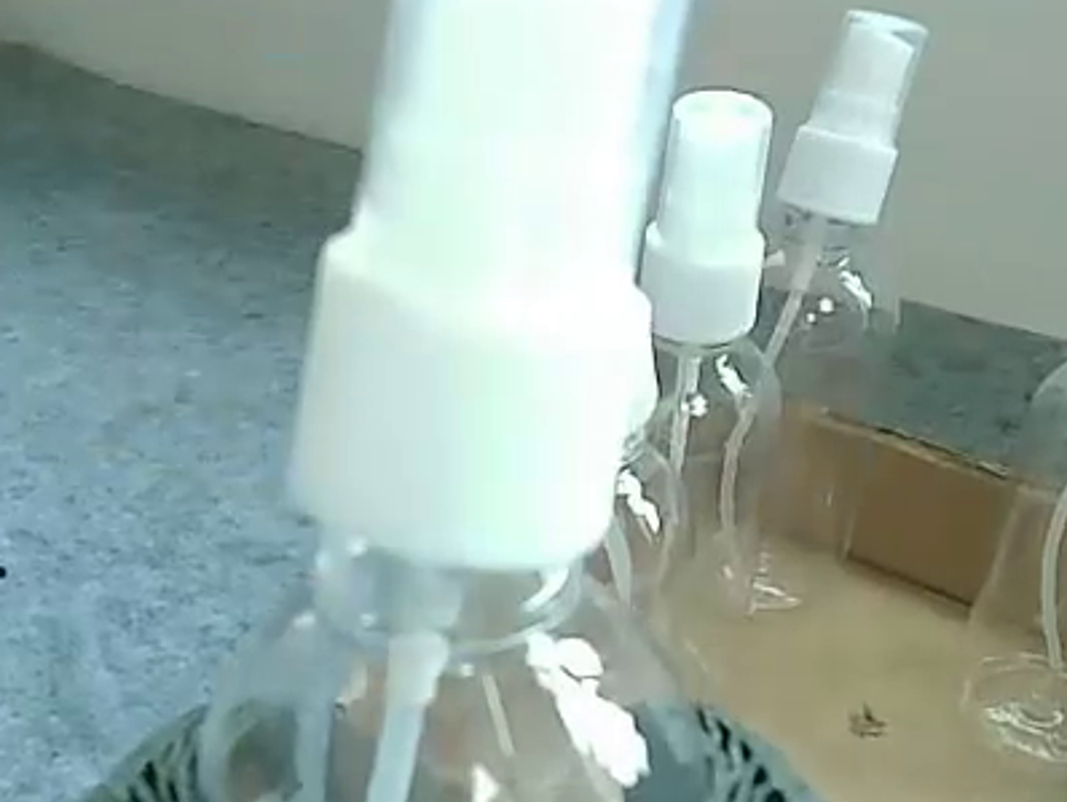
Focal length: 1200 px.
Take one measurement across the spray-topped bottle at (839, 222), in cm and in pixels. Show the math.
True size ≈ 14.6 cm
Endpoints: (795, 598), (864, 12)
Size in pixels = √((864 − 795)² + (598 − 12)²) = 590 px
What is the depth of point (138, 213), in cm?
51.7
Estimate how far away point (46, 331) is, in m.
0.43
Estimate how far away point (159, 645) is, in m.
0.30
